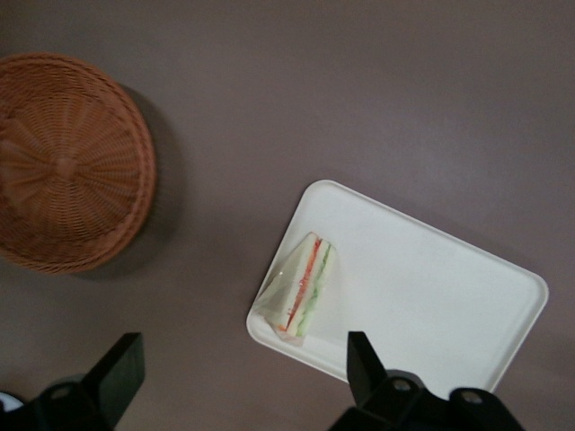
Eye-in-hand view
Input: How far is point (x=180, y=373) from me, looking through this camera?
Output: 550mm
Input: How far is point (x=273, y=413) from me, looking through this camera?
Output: 549mm
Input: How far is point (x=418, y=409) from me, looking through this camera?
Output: 97mm
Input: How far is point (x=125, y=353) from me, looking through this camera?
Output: 127mm
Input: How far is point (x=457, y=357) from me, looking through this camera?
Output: 518mm
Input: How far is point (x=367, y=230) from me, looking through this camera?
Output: 503mm
